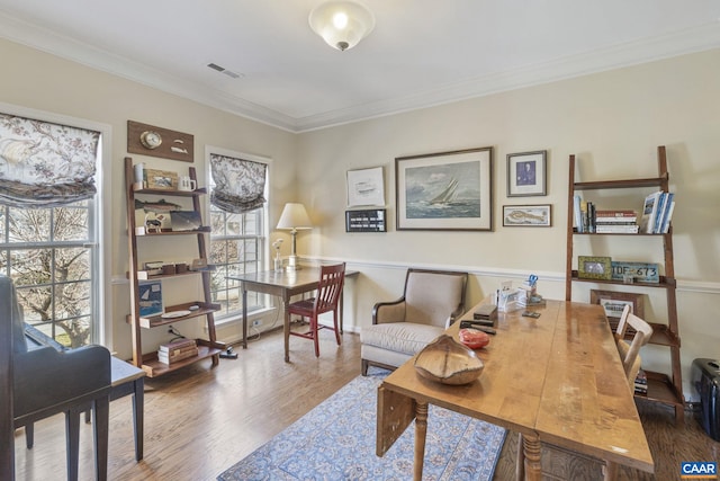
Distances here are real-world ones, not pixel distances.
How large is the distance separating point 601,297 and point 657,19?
2016 millimetres

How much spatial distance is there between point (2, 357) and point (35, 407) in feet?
1.10

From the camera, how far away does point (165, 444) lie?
2037 millimetres

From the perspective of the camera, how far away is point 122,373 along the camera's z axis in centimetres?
181

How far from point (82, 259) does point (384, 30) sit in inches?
116

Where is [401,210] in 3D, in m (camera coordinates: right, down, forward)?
(0.46, -0.34, 3.72)

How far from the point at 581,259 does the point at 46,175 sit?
410cm

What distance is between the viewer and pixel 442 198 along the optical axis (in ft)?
11.3

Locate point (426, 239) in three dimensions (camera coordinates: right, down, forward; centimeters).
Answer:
(72, -1, 358)

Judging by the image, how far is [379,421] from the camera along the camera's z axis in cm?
116

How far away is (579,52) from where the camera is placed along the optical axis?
8.84 feet

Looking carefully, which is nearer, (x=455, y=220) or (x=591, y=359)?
(x=591, y=359)

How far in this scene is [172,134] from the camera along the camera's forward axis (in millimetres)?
3172

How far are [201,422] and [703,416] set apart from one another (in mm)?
3293

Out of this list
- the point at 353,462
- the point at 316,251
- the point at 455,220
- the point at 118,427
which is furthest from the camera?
the point at 316,251

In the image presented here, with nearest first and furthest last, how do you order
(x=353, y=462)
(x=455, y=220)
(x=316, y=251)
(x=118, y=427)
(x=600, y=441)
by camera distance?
(x=600, y=441) < (x=353, y=462) < (x=118, y=427) < (x=455, y=220) < (x=316, y=251)

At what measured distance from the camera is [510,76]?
9.93 feet

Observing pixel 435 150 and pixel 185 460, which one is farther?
pixel 435 150

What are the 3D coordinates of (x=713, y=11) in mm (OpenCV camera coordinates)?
(2321, -1498, 2193)

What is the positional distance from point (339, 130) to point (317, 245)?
1.48m

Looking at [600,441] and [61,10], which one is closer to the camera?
[600,441]

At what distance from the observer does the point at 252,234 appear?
161 inches

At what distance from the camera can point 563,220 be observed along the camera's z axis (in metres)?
2.87
